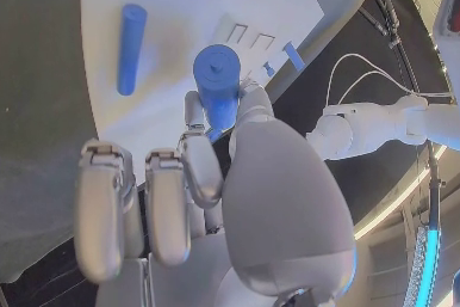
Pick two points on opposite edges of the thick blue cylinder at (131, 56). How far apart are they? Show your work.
Actual size ≈ 4.9 cm
Edge pixels: (129, 95), (135, 4)
Size in pixels = √((135 − 129)² + (95 − 4)²) = 91 px
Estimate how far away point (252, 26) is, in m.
0.142
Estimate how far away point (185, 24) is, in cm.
10.7
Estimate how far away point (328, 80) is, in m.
0.665
